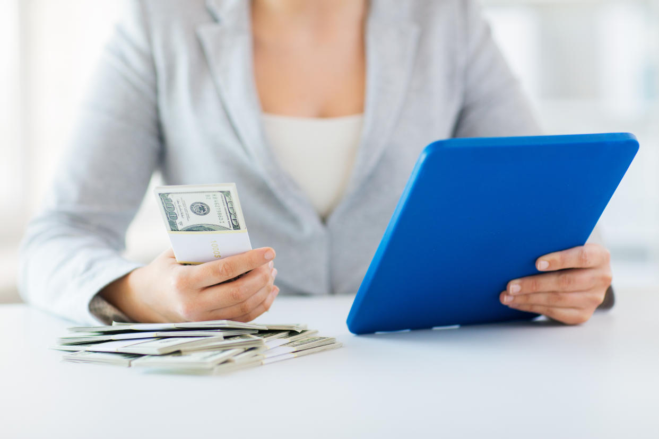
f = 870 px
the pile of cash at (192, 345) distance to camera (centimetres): 67.5
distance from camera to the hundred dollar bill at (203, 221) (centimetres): 70.3
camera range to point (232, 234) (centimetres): 71.1
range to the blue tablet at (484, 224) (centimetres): 71.9
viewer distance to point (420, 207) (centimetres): 68.1
